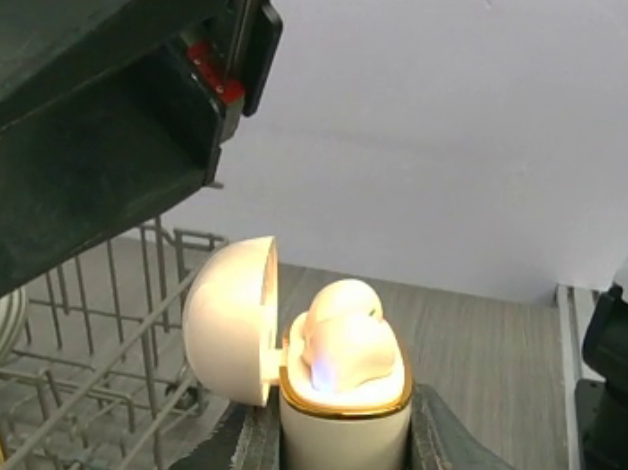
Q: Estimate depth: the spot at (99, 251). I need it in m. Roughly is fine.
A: 0.85 m
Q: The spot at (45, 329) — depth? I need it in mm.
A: 688 mm
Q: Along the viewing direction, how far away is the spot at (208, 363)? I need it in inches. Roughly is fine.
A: 4 in
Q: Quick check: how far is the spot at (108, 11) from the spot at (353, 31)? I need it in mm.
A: 668 mm
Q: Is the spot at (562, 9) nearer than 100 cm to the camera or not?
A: yes
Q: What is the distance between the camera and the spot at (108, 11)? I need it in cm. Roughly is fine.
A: 13 cm
